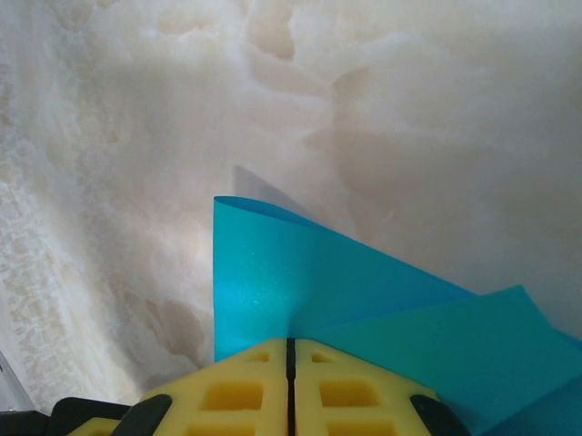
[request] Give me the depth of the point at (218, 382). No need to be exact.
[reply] 3in.
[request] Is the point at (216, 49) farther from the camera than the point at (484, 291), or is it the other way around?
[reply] The point at (216, 49).
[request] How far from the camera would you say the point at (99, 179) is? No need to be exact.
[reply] 6in.
